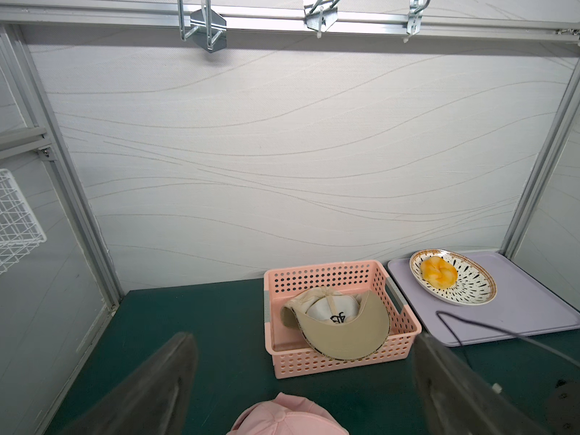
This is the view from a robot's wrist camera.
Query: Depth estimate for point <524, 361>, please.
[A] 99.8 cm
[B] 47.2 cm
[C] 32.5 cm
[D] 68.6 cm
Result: B
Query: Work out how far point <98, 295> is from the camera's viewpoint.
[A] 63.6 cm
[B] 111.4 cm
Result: A
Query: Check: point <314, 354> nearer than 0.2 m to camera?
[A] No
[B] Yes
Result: A
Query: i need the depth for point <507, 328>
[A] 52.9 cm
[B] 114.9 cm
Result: A
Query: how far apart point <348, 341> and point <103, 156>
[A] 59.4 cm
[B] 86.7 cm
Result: A
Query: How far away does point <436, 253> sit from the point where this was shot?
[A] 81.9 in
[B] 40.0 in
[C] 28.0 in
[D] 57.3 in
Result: C
